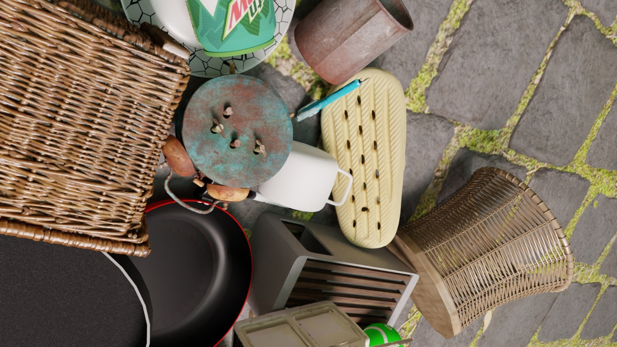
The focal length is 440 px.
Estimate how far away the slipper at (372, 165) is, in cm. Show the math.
Edges: (362, 69), (362, 247)
Real size across the line of sight ≈ 25.0 cm
Apparent size = 247 − 69 = 178 px
Depth = focal length × real size ÷ apparent size = 440 × 25.0 ÷ 178 = 61.8 cm
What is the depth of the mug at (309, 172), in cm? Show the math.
Edges: (269, 179), (343, 204)
Real size across the line of sight ≈ 10.0 cm
Apparent size = √((343 − 269)² + (204 − 179)²) = 78 px
Depth = focal length × real size ÷ apparent size = 440 × 10.0 ÷ 78 = 56.4 cm
